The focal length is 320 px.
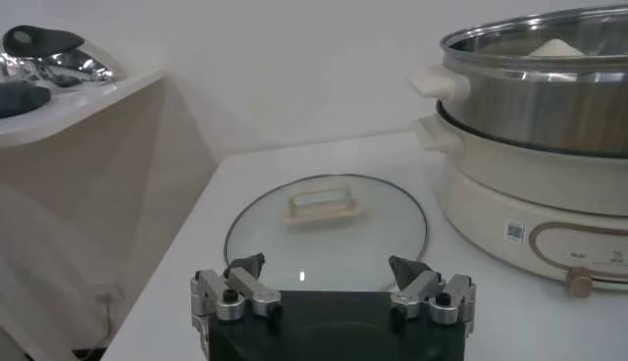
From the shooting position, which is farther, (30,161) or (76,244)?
(76,244)

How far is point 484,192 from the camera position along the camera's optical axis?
0.337 meters

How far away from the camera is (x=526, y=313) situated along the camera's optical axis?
0.300 metres

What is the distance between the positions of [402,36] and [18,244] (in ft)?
3.774

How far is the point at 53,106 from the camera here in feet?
1.515

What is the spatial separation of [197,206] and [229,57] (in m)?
0.304

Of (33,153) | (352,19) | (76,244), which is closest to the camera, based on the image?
(352,19)

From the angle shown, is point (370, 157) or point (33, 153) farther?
point (33, 153)

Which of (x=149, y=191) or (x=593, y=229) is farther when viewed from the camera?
(x=149, y=191)

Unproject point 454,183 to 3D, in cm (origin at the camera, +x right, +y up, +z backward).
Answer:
(16.5, -0.3, -38.1)

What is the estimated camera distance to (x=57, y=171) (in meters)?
0.785

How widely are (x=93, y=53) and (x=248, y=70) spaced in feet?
0.909

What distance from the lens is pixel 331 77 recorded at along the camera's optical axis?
0.656m

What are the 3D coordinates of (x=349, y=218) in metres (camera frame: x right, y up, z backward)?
(0.049, -0.052, -0.464)

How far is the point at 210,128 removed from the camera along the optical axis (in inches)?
28.30

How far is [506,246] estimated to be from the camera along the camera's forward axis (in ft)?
1.098

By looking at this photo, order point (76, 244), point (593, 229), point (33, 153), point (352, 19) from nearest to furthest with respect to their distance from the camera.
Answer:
1. point (593, 229)
2. point (352, 19)
3. point (33, 153)
4. point (76, 244)

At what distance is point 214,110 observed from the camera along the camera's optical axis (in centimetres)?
69.8

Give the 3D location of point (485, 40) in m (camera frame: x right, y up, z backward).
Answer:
(0.221, 0.183, -0.417)

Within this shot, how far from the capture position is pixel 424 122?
393 mm

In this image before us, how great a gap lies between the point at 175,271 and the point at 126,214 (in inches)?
21.06

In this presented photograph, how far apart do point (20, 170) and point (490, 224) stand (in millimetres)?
1018

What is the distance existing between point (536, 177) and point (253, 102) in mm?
546
